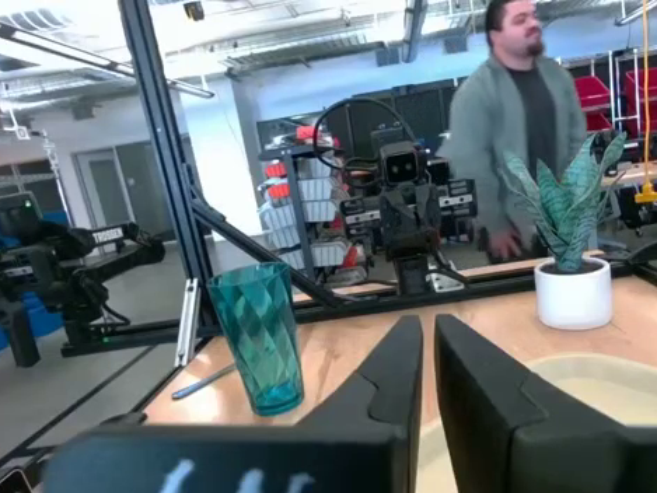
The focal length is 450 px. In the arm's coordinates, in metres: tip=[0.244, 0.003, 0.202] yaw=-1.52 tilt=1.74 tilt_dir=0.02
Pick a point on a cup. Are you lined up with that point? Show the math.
Cup: at (257, 336)
Where the gripper would land, going straight down: below the picture
Error right in the picture ~ -0.156 m
Error up in the picture ~ 0.326 m
Picture right, in the arm's axes = (cos(yaw), sin(yaw)) = (cos(-1.52), sin(-1.52)) = (0.051, -0.999)
Picture up, in the arm's axes = (-sin(yaw), cos(yaw)) = (0.999, 0.051)
Move = error right * picture right + error up * picture up = -0.156 * (0.051, -0.999) + 0.326 * (0.999, 0.051) = (0.318, 0.172) m
Target = tip + move = (0.244, 0.003) + (0.318, 0.172) = (0.562, 0.175) m
Length of the move = sqrt(0.318**2 + 0.172**2) = 0.362 m
Lined up (within 0.02 m)? 0.362 >= 0.02, so no
